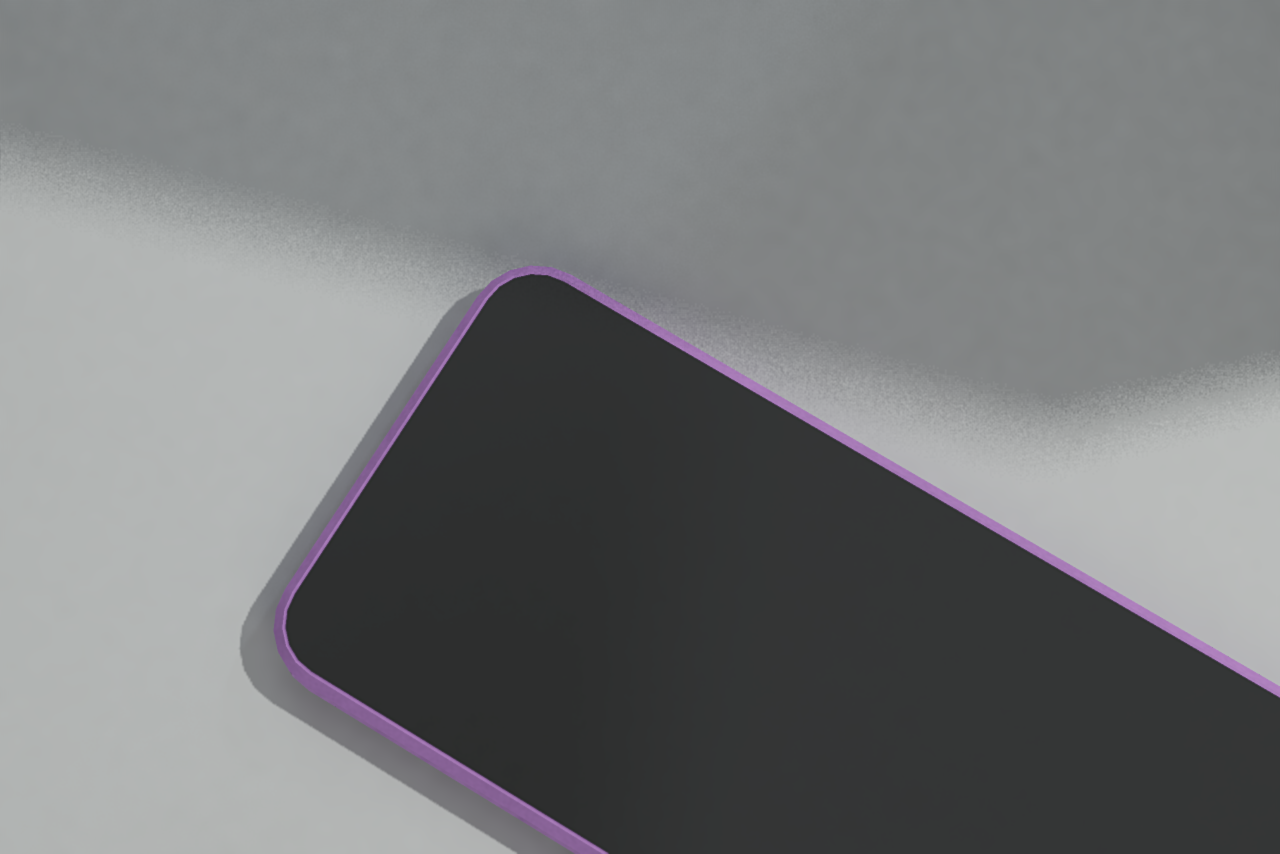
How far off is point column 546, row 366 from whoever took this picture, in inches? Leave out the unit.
16.1

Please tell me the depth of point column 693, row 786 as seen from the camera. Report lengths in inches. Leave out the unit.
15.4

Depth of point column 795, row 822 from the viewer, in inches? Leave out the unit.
15.4

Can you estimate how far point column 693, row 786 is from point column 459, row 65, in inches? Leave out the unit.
4.9

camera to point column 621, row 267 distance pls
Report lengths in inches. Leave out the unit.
16.6

